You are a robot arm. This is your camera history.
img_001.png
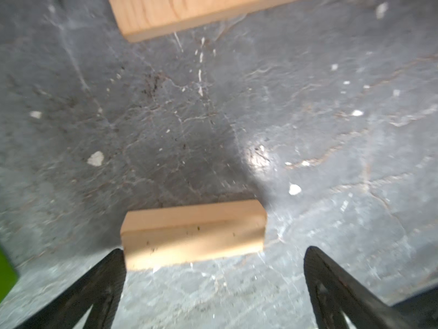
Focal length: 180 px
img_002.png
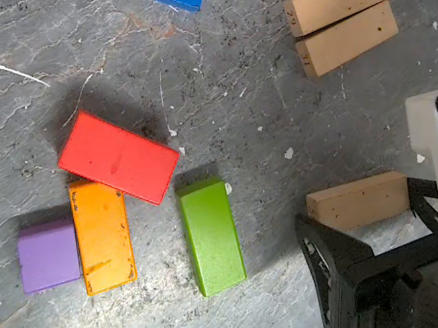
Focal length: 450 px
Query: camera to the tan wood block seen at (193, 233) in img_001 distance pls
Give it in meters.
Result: Around 0.095 metres.
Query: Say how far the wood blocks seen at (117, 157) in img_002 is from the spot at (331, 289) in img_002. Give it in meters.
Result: Around 0.132 metres.
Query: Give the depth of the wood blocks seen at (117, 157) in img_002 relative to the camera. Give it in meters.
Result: Around 0.250 metres.
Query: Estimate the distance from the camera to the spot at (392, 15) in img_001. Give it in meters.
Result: Around 0.092 metres.
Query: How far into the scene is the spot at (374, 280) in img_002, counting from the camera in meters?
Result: Around 0.241 metres.
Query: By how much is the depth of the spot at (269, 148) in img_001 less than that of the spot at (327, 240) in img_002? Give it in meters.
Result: 0.167 metres.
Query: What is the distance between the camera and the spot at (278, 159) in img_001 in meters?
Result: Around 0.108 metres.
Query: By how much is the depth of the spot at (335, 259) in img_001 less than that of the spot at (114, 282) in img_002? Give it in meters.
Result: 0.126 metres.
